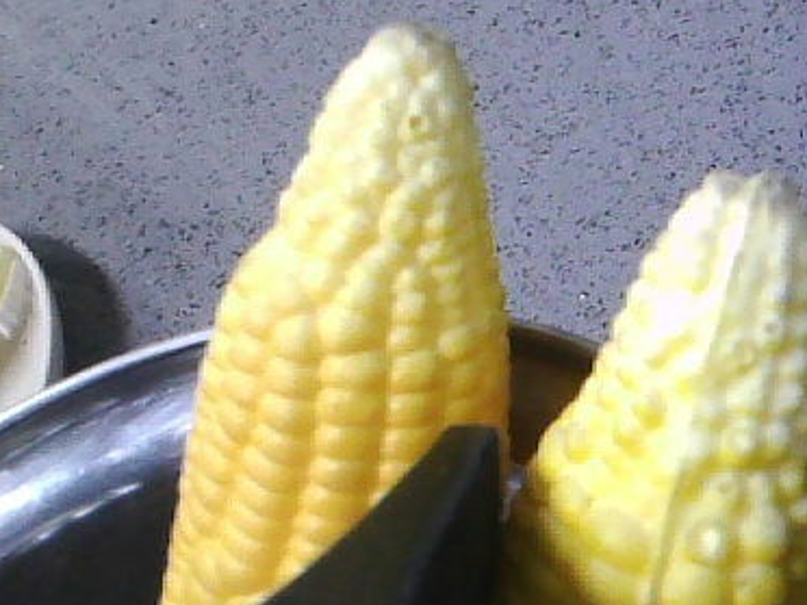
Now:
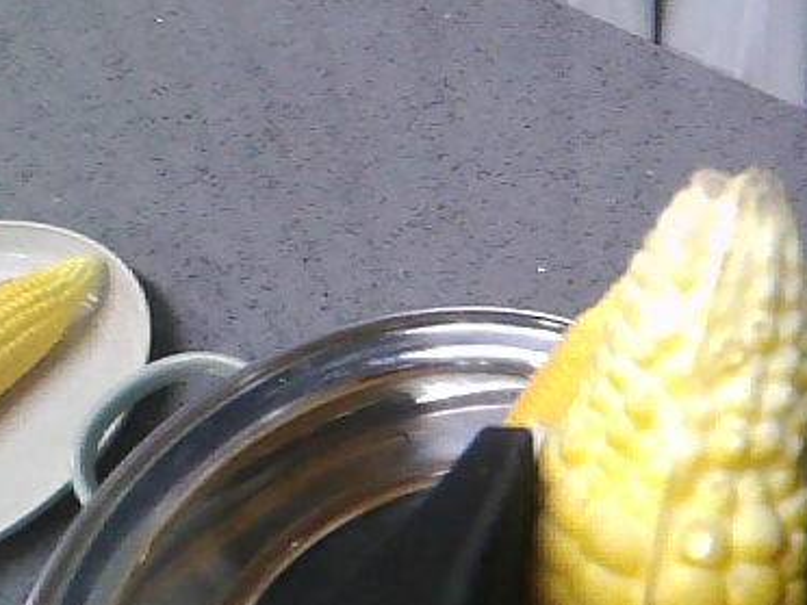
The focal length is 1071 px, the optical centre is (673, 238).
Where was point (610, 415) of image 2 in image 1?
moved
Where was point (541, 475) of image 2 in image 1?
moved
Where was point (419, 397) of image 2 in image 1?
hidden
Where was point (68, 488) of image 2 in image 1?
out of view
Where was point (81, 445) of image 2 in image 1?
out of view
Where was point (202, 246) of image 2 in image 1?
[161, 203]
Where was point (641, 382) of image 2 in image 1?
moved
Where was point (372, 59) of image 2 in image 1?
out of view
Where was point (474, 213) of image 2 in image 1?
[522, 88]
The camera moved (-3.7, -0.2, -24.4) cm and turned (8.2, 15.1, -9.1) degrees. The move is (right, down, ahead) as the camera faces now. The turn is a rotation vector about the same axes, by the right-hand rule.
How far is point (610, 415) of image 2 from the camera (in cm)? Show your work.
Same point in image 1: it moved, so can't triangulate
Depth: about 11.4 cm
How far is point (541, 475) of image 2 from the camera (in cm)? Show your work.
Same point in image 1: it moved, so can't triangulate
Depth: about 11.4 cm
